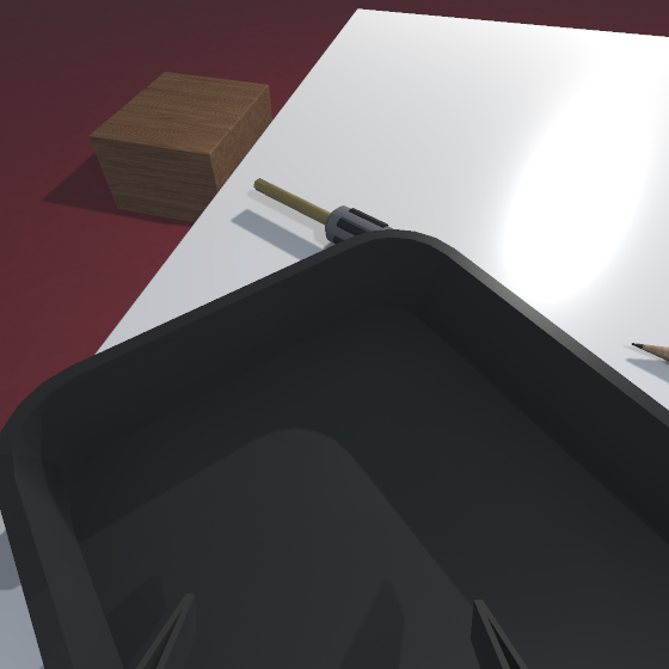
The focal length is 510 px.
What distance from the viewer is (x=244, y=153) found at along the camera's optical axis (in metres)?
1.87

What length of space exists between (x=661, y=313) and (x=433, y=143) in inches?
8.22

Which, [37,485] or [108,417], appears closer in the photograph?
[37,485]

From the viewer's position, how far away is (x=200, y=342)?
22.2cm

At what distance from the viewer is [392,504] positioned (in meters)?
0.21

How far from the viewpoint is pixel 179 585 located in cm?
19.1

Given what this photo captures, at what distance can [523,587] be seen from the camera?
0.19 m

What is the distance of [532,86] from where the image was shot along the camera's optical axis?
1.525 feet

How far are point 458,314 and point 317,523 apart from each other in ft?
0.39

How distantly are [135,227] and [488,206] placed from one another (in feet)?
5.73

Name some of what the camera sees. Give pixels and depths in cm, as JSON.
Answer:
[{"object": "screwdriver", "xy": [335, 221], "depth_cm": 30.4}, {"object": "bin", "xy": [344, 479], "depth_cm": 21.8}]

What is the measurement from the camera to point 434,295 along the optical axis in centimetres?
26.0

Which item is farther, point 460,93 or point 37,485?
point 460,93

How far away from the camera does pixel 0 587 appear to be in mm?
194

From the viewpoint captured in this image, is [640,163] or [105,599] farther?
[640,163]

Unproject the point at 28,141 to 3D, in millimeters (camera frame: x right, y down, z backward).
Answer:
(-1351, -850, -2264)

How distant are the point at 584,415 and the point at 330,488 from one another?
0.356 feet

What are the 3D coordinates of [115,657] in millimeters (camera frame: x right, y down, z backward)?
(-73, 108, -171)
